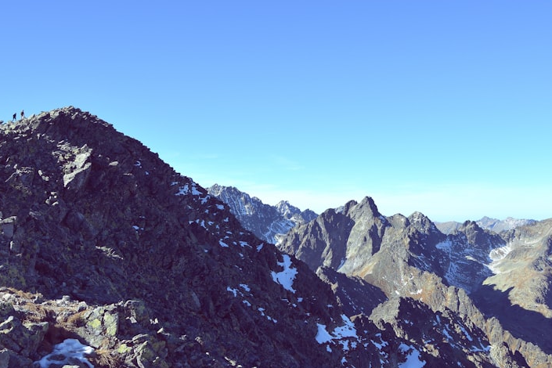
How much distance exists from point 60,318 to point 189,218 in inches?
2132

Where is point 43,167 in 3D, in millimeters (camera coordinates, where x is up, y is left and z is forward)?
(2441, 31644, 57327)

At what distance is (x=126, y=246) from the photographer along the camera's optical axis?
5485 centimetres

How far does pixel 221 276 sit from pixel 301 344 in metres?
16.9

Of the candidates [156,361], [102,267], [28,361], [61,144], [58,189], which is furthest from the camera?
[61,144]

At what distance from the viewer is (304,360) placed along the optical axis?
60.6 m

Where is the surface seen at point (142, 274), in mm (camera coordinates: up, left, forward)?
(-11148, 16558, 51944)

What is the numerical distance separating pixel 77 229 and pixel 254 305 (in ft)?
96.9

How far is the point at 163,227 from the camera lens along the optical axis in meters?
62.5

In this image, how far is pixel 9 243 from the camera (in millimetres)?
35213

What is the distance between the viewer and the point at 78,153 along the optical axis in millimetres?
62524

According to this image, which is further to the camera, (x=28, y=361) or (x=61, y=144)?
(x=61, y=144)

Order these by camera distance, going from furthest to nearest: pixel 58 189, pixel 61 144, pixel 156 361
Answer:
pixel 61 144 → pixel 58 189 → pixel 156 361

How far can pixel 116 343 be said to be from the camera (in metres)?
23.6

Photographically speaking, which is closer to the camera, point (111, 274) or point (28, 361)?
point (28, 361)

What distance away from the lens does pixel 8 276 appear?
30967 mm

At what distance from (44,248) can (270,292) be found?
1842 inches

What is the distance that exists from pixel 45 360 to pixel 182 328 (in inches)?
767

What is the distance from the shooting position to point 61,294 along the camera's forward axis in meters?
34.4

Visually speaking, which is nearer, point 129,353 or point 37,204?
point 129,353

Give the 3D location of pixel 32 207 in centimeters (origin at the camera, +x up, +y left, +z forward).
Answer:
(-258, 2749, 4793)

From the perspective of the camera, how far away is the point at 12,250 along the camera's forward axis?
34.7 meters

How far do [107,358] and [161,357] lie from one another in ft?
11.2
